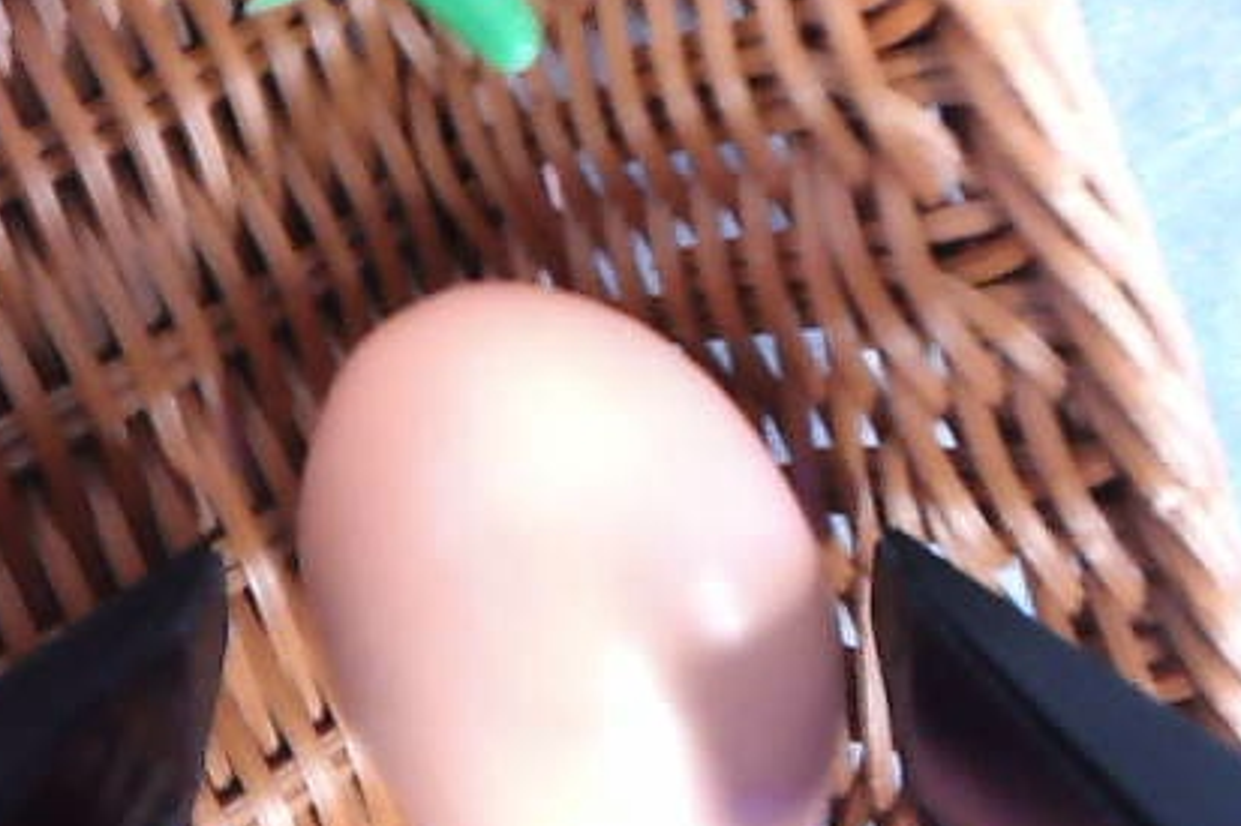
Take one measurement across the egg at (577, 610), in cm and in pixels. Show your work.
Real span ≈ 4.3 cm
Edges: (347, 725), (796, 501)
Span in pixels = √((796 − 347)² + (725 − 501)²) = 502 px
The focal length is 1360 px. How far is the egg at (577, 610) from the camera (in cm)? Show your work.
Distance from the camera = focal length × real span ÷ span in pixels = 1360 × 4.3 ÷ 502 = 11.6 cm
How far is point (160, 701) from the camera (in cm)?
10.5
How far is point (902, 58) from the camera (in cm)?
11.2
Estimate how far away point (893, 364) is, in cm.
12.2
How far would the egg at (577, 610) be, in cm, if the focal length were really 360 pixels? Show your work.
Distance from the camera = focal length × real span ÷ span in pixels = 360 × 4.3 ÷ 502 = 3.1 cm
